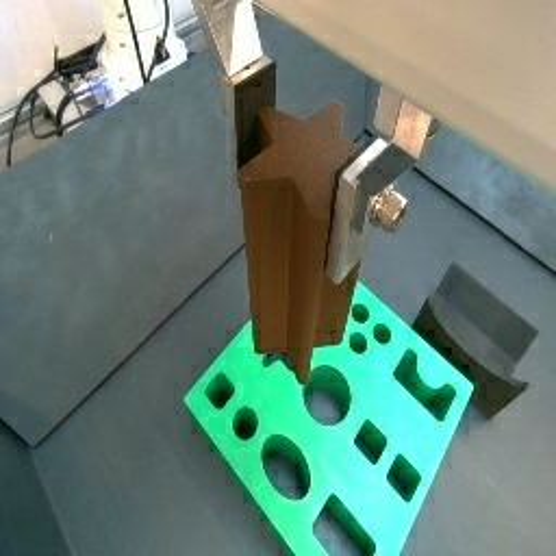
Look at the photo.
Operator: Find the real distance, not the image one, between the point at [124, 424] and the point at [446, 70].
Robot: 0.419 m.
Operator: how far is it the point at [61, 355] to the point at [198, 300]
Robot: 0.170 m.
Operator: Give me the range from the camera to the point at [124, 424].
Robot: 0.394 m.
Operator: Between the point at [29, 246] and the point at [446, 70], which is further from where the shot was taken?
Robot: The point at [29, 246].
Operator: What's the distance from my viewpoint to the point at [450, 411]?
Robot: 0.358 m.
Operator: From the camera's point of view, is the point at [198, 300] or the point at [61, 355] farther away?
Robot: The point at [198, 300].
